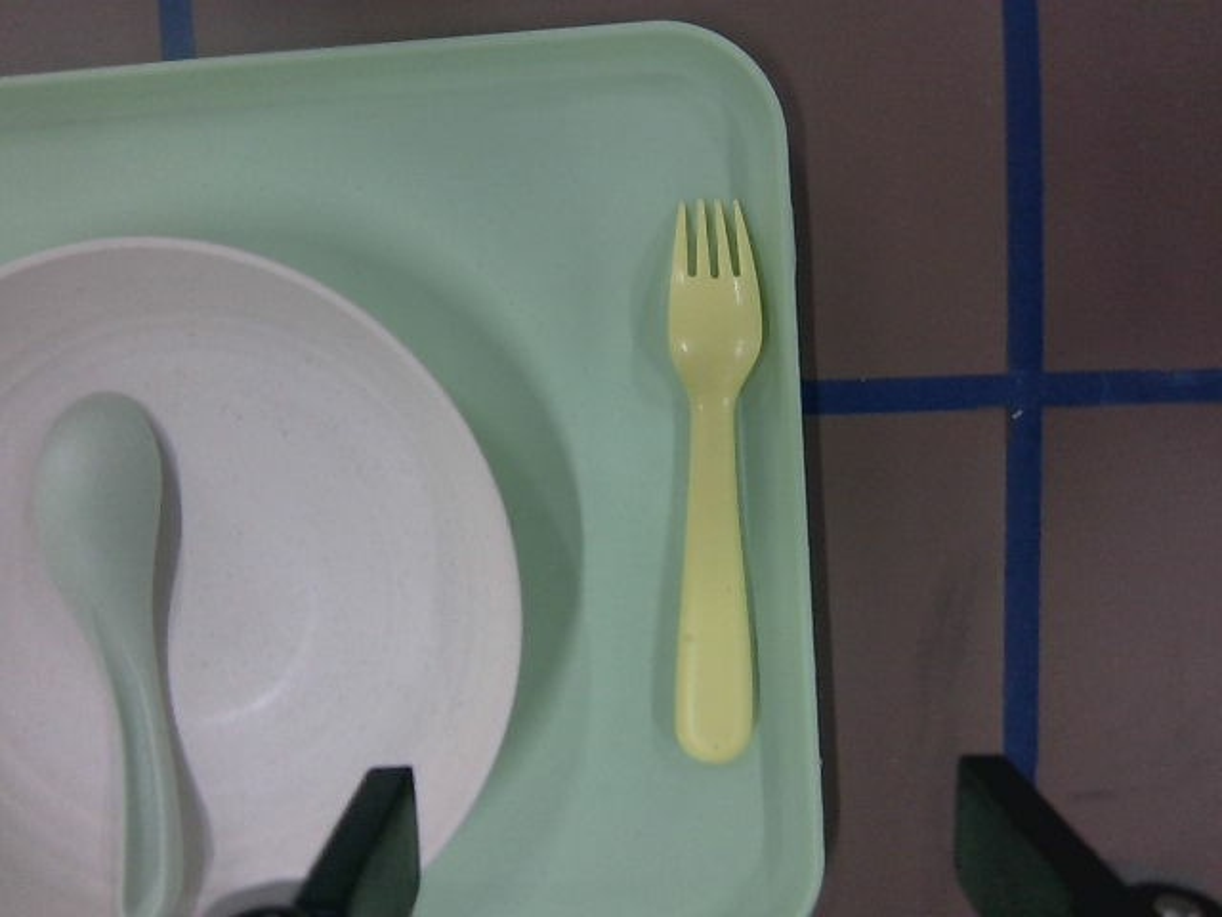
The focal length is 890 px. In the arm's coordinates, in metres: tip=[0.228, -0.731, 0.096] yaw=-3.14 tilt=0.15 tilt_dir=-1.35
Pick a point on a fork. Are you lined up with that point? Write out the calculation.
Fork: pixel (715, 306)
Where the gripper would land: (671, 680)
Gap right in the image ~ 0.014 m
Gap up in the image ~ 0.103 m
Image right, in the arm's axes = (cos(yaw), sin(yaw)) = (cos(-3.14), sin(-3.14)) = (-1.000, -0.002)
Image up, in the arm's axes = (-sin(yaw), cos(yaw)) = (0.002, -1.000)
Move = gap right * image right + gap up * image up = 0.014 * (-1.000, -0.002) + 0.103 * (0.002, -1.000) = (-0.014, -0.103) m
Goal = tip + move = (0.228, -0.731) + (-0.014, -0.103) = (0.214, -0.834) m
Distance to move = sqrt((-0.014)**2 + (-0.103)**2) = 0.104 m
Lined up (within 0.02 m)? 0.104 >= 0.02, so no
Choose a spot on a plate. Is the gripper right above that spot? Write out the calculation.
Plate: pixel (340, 602)
Where the gripper would land: (671, 680)
Gap right in the image ~ -0.094 m
Gap up in the image ~ 0.022 m
Image right, in the arm's axes = (cos(yaw), sin(yaw)) = (cos(-3.14), sin(-3.14)) = (-1.000, -0.002)
Image up, in the arm's axes = (-sin(yaw), cos(yaw)) = (0.002, -1.000)
Move = gap right * image right + gap up * image up = -0.094 * (-1.000, -0.002) + 0.022 * (0.002, -1.000) = (0.094, -0.022) m
Goal = tip + move = (0.228, -0.731) + (0.094, -0.022) = (0.322, -0.753) m
Distance to move = sqrt(0.094**2 + (-0.022)**2) = 0.097 m
Lined up (within 0.02 m)? 0.097 >= 0.02, so no
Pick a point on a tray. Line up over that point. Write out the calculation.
Tray: pixel (482, 190)
Where the gripper would land: (671, 680)
Gap right in the image ~ -0.051 m
Gap up in the image ~ 0.139 m
Image right, in the arm's axes = (cos(yaw), sin(yaw)) = (cos(-3.14), sin(-3.14)) = (-1.000, -0.002)
Image up, in the arm's axes = (-sin(yaw), cos(yaw)) = (0.002, -1.000)
Move = gap right * image right + gap up * image up = -0.051 * (-1.000, -0.002) + 0.139 * (0.002, -1.000) = (0.051, -0.139) m
Goal = tip + move = (0.228, -0.731) + (0.051, -0.139) = (0.279, -0.870) m
Distance to move = sqrt(0.051**2 + (-0.139)**2) = 0.148 m
Lined up already (within 0.02 m)? 0.148 >= 0.02, so no
